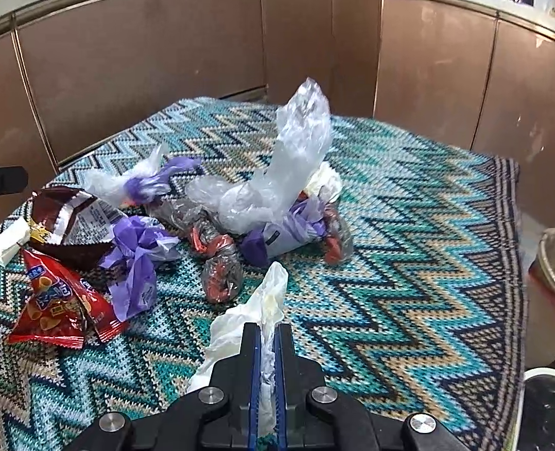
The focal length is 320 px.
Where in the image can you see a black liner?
[553, 435]

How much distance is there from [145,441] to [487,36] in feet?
3.997

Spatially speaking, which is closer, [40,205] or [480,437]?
[480,437]

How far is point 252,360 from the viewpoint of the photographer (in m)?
0.091

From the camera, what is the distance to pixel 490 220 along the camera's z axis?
29.4cm

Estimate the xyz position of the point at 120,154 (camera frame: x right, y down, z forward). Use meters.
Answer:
(-0.232, -0.109, 0.425)

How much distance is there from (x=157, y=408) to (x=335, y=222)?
194 millimetres

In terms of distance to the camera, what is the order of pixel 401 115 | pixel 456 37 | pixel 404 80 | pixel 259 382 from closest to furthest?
pixel 259 382 < pixel 456 37 < pixel 404 80 < pixel 401 115

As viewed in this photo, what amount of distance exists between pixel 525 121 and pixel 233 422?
118.9 cm

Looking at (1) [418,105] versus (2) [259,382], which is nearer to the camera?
(2) [259,382]

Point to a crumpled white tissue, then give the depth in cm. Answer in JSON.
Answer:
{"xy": [249, 317], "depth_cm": 12.5}

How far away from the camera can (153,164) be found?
334 millimetres

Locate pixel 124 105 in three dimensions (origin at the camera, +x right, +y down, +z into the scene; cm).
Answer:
(-31.4, -25.6, 57.4)

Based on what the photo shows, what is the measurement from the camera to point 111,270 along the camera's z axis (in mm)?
253

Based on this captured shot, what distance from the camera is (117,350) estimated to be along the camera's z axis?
0.640 feet

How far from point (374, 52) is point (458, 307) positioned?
1.166 meters

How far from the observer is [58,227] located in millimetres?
215

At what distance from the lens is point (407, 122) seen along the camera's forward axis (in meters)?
1.172

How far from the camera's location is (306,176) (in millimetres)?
222
